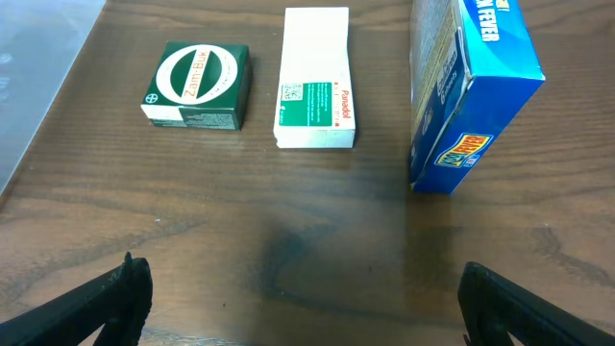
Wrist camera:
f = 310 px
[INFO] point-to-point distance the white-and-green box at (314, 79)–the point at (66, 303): 18.0 centimetres
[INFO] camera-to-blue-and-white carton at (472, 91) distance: 12.0 centimetres
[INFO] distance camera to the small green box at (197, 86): 21.1 centimetres
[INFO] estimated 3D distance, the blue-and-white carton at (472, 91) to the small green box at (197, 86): 16.7 centimetres
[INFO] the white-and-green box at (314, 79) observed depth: 21.0 centimetres
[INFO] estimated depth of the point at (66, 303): 6.6 centimetres
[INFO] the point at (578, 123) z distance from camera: 22.7 centimetres
